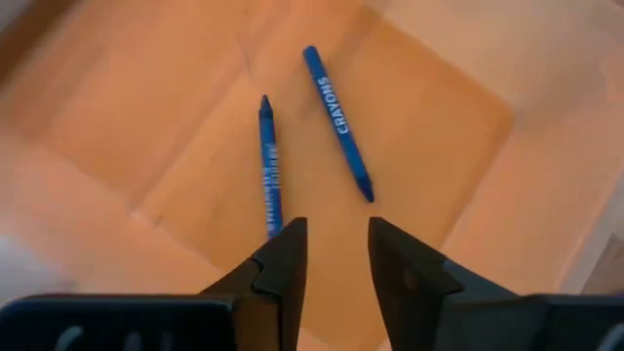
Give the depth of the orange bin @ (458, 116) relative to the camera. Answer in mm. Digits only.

179

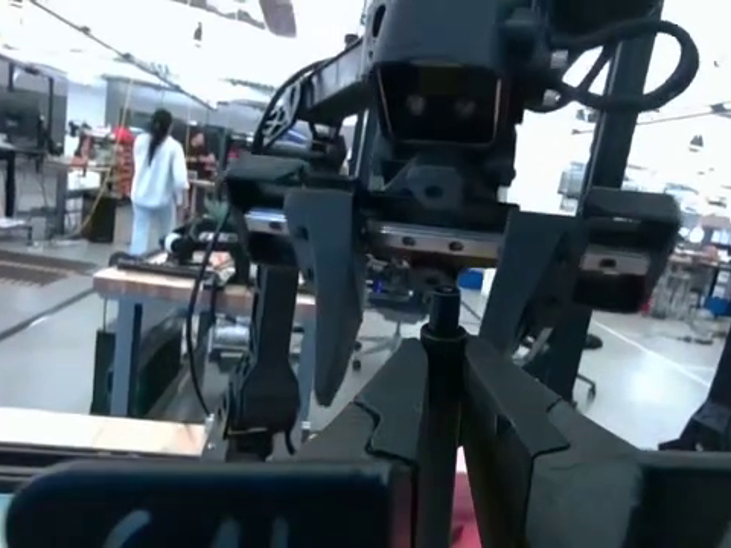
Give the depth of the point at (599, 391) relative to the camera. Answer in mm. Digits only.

3357

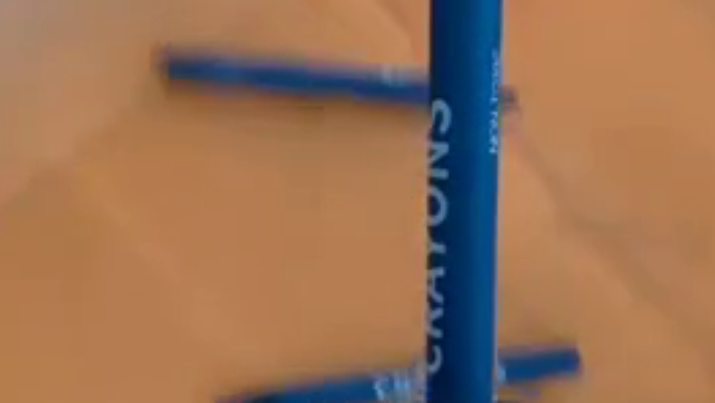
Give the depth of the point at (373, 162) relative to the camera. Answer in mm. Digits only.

230

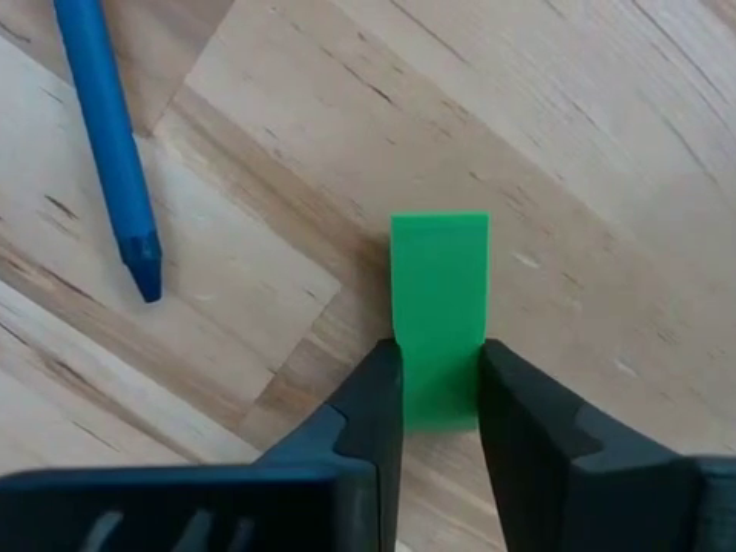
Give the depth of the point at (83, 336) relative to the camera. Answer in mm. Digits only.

103

